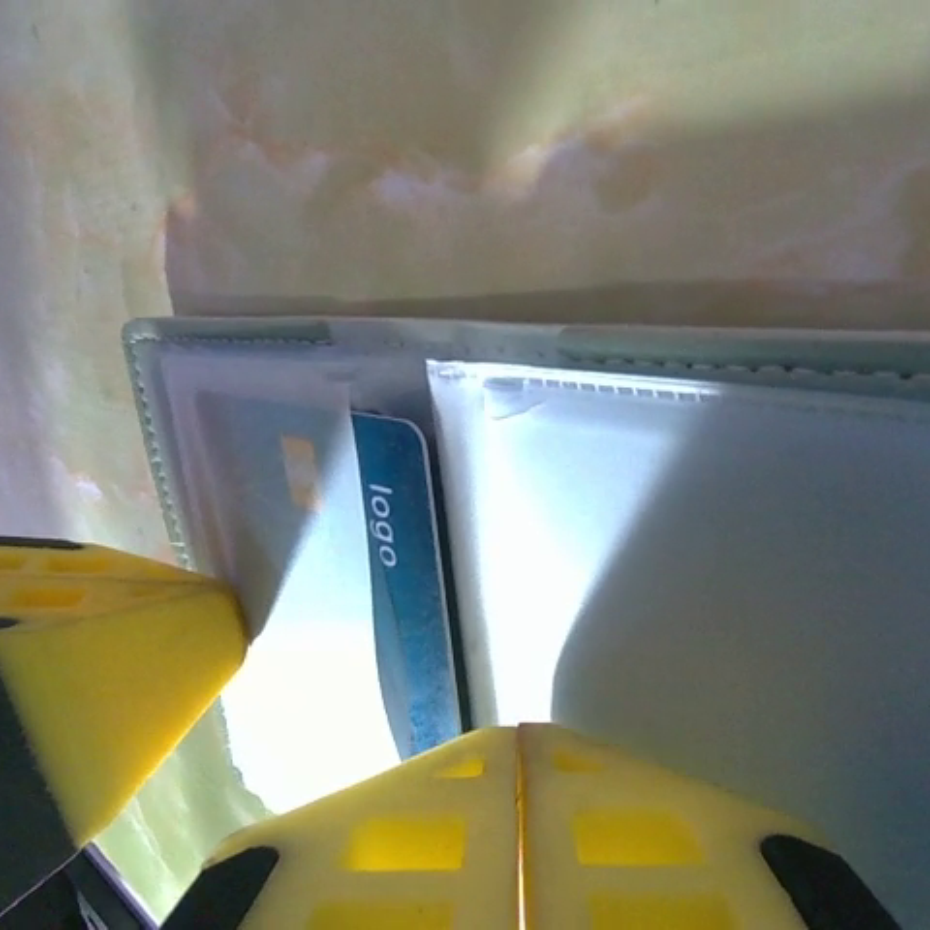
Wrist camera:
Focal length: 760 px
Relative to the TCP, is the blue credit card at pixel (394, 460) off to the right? no
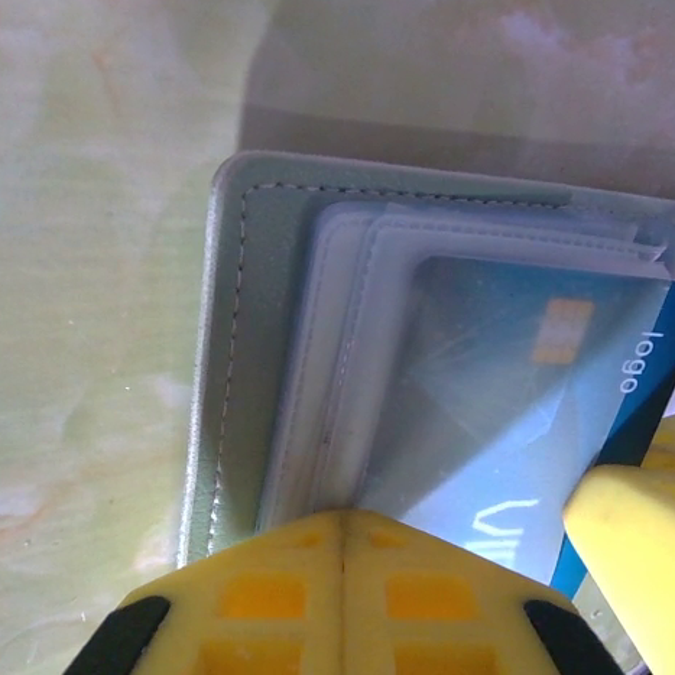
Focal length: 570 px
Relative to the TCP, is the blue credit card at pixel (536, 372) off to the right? yes
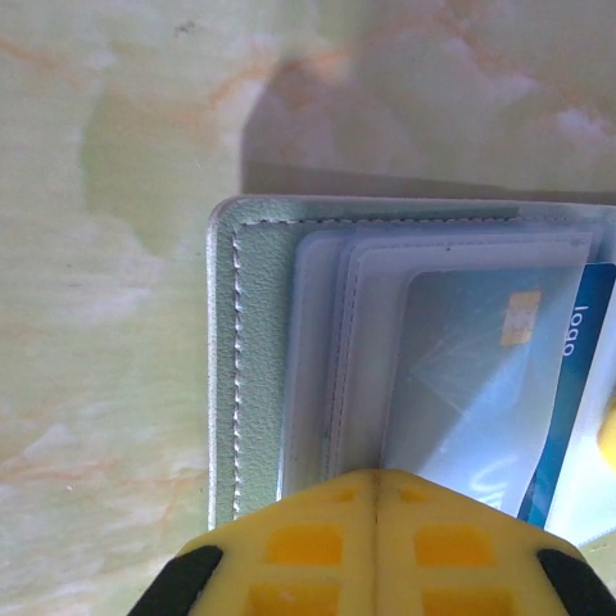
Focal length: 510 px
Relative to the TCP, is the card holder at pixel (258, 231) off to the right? no
